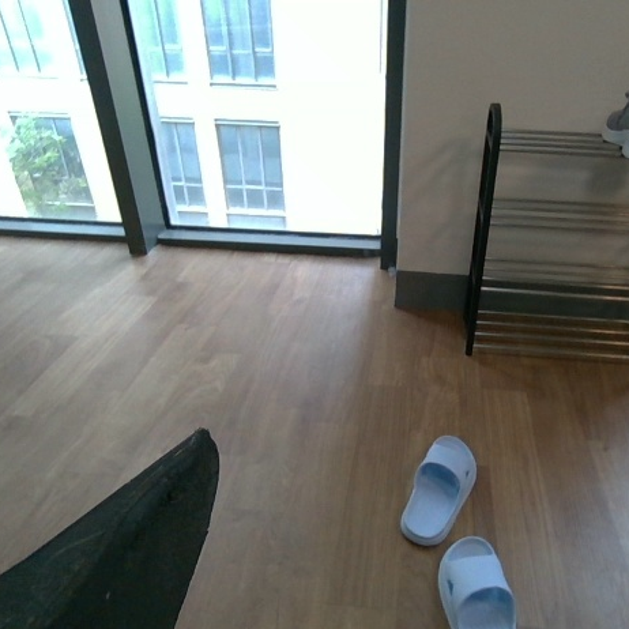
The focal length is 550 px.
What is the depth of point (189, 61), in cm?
166.7
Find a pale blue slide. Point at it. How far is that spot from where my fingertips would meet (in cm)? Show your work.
Where the fingertips would meet: pixel (432, 448), depth ~ 10.2 cm
Pale blue slide: pixel (477, 599), depth ~ 66.8 cm
Ahead = object depth - fingertip depth = 66.8 - 10.2 = 56.6 cm
Right of the fingertips ~ 10.5 cm
Down from the fingertips ~ 30.7 cm
Total distance = sqrt(ahead**2 + right**2 + down**2) = sqrt(56.6**2 + 10.5**2 + 30.7**2) = 65.2 cm
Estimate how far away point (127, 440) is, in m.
0.953
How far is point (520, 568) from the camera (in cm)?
74.7
